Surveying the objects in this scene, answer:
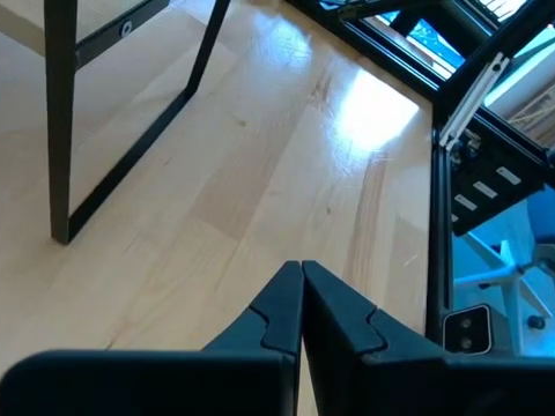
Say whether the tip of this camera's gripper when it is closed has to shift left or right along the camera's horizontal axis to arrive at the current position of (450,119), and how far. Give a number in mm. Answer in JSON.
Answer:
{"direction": "right", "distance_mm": 252}

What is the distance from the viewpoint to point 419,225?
0.425 metres

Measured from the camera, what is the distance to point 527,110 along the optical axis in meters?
3.096

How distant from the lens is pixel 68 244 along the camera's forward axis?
0.233m

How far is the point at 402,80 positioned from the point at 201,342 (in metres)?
0.540

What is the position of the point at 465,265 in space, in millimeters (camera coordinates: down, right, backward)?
(269, 878, -1778)

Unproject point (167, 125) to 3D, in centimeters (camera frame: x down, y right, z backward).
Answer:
(-7.3, -9.8, -32.7)

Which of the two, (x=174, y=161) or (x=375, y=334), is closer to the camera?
(x=375, y=334)

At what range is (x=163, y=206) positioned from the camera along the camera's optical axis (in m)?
0.281

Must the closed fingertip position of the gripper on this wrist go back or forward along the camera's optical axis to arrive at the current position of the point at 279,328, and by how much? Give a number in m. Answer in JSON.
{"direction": "back", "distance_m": 0.044}

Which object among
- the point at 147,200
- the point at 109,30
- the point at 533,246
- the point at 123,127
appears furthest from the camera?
the point at 533,246

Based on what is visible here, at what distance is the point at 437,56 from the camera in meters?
0.720

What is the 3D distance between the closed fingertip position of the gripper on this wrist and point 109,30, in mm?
120

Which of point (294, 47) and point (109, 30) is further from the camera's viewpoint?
point (294, 47)

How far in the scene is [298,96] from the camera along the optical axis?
17.73 inches

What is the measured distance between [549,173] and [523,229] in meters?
1.033

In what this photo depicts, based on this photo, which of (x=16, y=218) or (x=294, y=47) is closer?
(x=16, y=218)

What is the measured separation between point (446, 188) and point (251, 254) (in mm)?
314

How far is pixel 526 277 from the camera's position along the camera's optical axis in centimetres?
167.3

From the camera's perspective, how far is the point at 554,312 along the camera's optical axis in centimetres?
197.0

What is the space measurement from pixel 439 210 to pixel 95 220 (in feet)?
1.241

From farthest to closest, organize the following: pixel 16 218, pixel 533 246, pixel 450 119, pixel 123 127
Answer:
pixel 533 246, pixel 450 119, pixel 123 127, pixel 16 218

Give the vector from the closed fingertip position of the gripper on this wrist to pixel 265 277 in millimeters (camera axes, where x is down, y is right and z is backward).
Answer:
(34, -16, -180)

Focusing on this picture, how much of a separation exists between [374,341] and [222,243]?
0.770 feet

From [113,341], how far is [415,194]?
36.7 centimetres

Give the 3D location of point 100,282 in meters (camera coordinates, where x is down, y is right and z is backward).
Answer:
(0.047, -0.112, -0.229)

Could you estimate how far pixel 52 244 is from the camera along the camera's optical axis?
0.228 m
